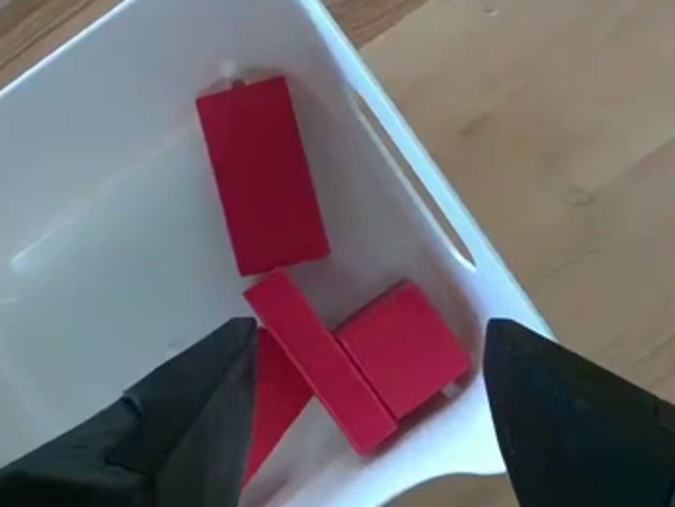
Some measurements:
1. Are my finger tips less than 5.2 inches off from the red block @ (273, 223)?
Yes.
